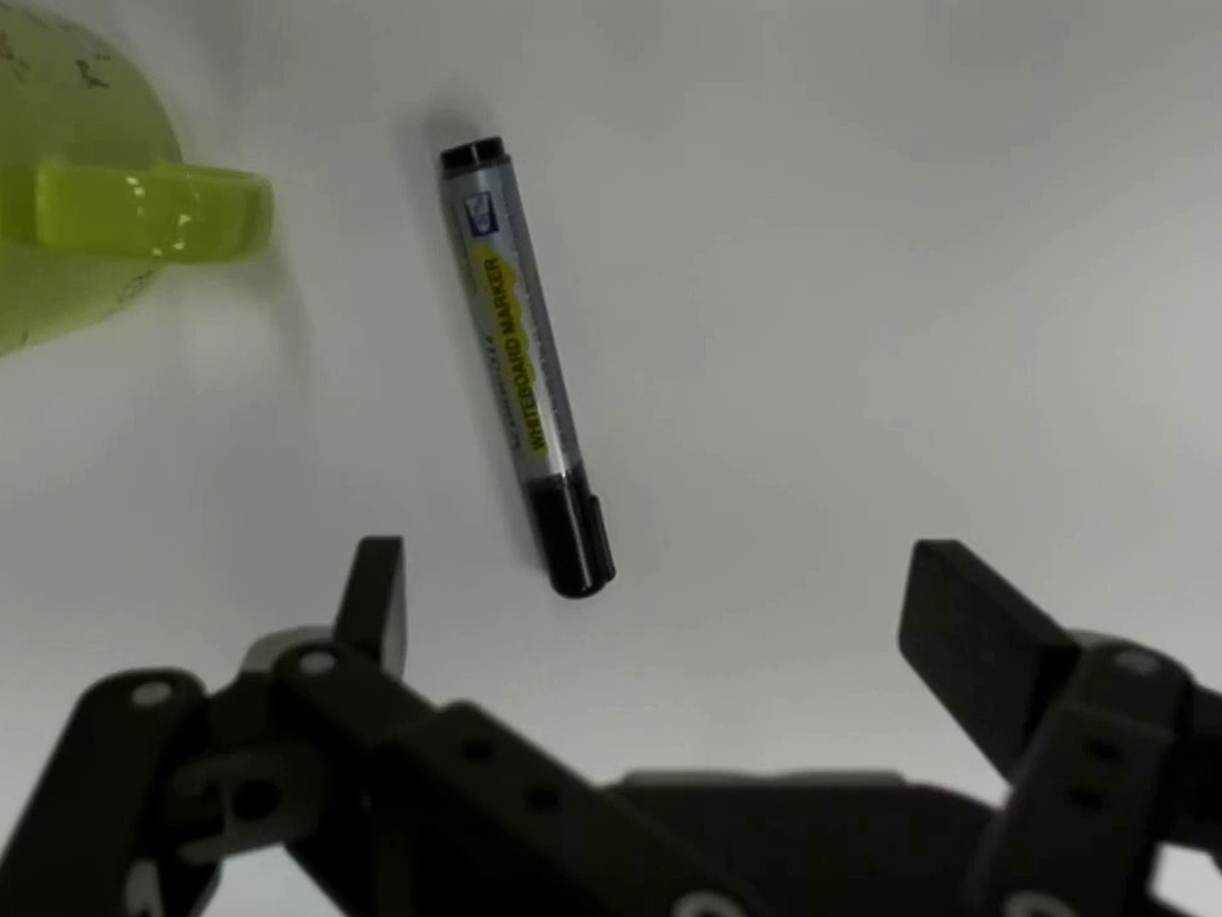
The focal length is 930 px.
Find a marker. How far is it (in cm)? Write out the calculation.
Position in the image: (477, 170)
Edge pixels: (468, 144), (583, 596)
Span in the image = √((583 - 468)² + (596 - 144)²) = 466 px
Physical span ≈ 12.6 cm
Depth = focal length × physical span / span in the image = 930 × 12.6 / 466 = 25.1 cm
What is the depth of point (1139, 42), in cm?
23.1
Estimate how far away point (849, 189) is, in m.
0.245
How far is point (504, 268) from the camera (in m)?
0.238
